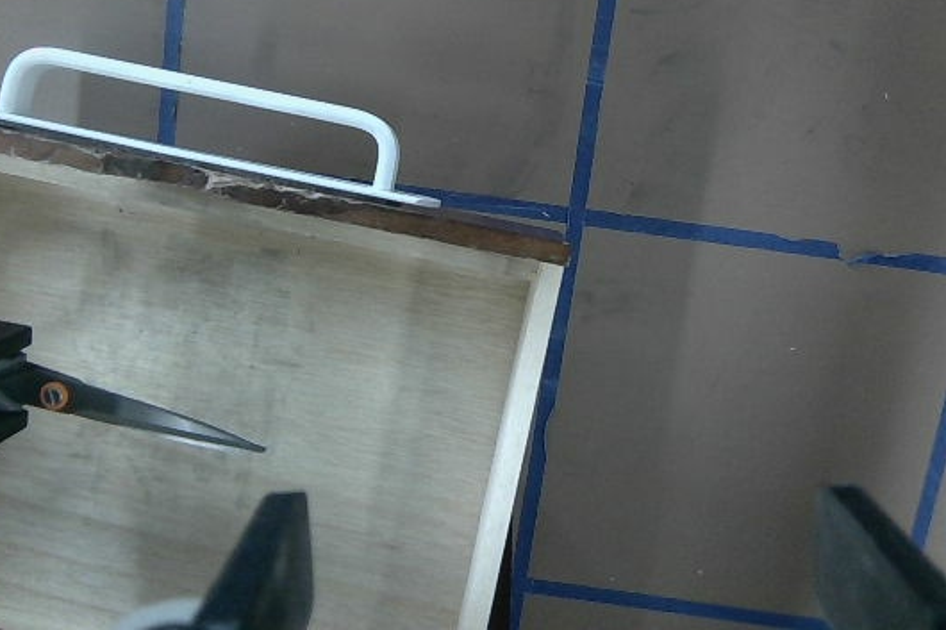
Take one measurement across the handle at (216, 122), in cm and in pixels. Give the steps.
Physical size ≈ 16.8 cm
Edges: (5, 79), (396, 159)
Size in the image = √((396 − 5)² + (159 − 79)²) = 399 px
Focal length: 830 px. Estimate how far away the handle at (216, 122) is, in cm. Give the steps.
Depth = focal length × physical size / size in the image = 830 × 16.8 / 399 = 34.9 cm
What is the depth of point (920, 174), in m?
0.471
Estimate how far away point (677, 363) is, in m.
0.494
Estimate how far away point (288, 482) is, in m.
0.379
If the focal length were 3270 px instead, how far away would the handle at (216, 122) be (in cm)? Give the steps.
Depth = focal length × physical size / size in the image = 3270 × 16.8 / 399 = 137.7 cm
